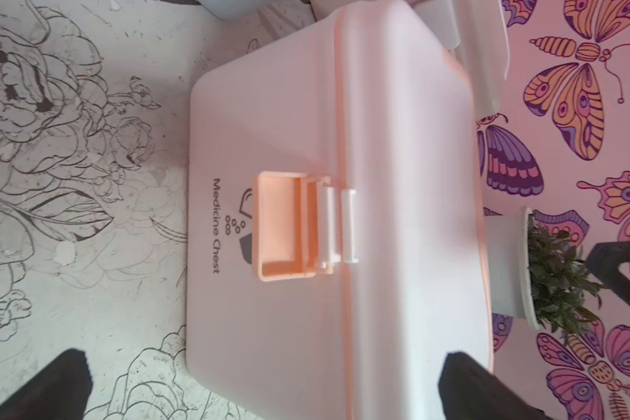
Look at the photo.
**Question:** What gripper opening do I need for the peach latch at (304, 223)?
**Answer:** 0.045m

